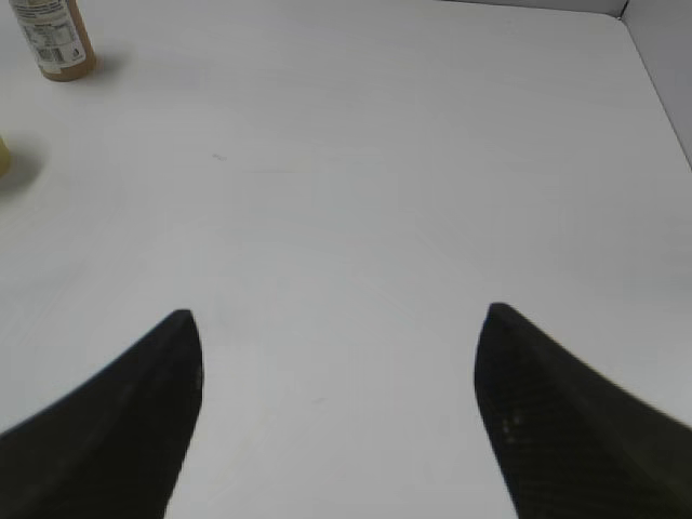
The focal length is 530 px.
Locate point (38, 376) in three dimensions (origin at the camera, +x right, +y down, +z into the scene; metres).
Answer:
(-0.187, 0.083, 0.322)

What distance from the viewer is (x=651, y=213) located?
1.370 feet

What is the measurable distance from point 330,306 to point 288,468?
0.105 metres

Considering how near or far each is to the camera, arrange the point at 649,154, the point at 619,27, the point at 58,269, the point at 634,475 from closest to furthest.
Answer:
1. the point at 634,475
2. the point at 58,269
3. the point at 649,154
4. the point at 619,27

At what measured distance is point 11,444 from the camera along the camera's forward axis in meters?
0.069

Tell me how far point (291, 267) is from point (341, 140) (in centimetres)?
13.7

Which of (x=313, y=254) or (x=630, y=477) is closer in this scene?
(x=630, y=477)

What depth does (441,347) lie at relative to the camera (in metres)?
0.344

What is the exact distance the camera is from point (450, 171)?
43.8 cm

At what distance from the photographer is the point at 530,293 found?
14.58 inches

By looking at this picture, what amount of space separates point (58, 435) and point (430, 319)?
11.84 inches

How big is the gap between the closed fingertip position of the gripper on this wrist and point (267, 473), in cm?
20.7

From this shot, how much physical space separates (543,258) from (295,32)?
34.0cm

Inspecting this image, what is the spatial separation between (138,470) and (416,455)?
9.68 inches

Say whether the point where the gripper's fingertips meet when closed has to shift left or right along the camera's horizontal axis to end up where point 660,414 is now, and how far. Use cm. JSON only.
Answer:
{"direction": "right", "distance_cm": 4.7}

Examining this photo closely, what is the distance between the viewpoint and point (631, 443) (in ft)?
0.229

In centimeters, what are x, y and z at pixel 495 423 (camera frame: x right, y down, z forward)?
(3.1, 3.8, 11.2)

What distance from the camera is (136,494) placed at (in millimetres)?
83

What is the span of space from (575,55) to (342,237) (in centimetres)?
33.2

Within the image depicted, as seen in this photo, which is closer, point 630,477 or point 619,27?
point 630,477

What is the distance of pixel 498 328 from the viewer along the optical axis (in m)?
0.109

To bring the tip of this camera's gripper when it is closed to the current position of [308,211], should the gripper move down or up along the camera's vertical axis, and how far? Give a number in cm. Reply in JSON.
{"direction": "up", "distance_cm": 4.7}

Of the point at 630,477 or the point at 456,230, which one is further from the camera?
the point at 456,230

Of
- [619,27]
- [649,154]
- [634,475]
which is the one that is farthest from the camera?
[619,27]

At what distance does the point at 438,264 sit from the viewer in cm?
38.3

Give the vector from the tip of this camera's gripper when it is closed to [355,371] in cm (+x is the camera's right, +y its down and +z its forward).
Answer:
(0.5, 5.7, 21.1)

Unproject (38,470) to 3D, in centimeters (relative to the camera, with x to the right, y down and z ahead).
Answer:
(-3.6, 2.7, 6.3)
